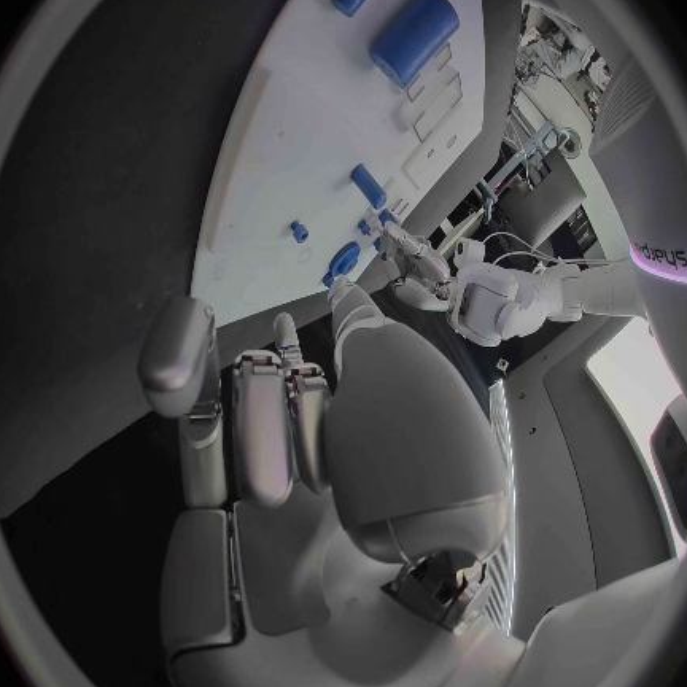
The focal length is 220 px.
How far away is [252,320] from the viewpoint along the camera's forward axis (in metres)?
0.30

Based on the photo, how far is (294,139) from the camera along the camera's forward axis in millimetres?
110

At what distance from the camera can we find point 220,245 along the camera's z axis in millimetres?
133

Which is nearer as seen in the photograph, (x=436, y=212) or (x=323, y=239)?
(x=323, y=239)

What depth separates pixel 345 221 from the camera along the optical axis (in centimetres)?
26.2

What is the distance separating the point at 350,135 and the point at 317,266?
17.8 centimetres

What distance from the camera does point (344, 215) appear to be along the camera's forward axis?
0.795ft

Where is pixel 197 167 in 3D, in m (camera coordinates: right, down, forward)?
(-0.089, -0.087, 0.097)

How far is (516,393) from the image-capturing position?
2427 mm

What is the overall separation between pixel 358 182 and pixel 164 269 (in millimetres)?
173

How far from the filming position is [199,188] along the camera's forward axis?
0.355 ft

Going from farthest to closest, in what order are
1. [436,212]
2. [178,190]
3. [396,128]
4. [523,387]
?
[523,387]
[436,212]
[396,128]
[178,190]

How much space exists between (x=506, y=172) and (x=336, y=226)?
1.39 m

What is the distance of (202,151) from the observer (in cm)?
9.2

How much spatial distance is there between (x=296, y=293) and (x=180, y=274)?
192 millimetres

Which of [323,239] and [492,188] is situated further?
[492,188]

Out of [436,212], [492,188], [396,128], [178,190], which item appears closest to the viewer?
[178,190]

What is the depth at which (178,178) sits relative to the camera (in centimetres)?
9.2

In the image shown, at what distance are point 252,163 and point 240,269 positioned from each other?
0.331 feet

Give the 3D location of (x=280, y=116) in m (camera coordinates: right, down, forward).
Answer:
(-0.035, -0.102, 0.092)

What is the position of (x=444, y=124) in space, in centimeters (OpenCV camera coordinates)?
(12.5, -21.7, 19.6)

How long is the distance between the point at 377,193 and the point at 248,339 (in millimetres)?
266

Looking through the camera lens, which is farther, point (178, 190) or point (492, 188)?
point (492, 188)
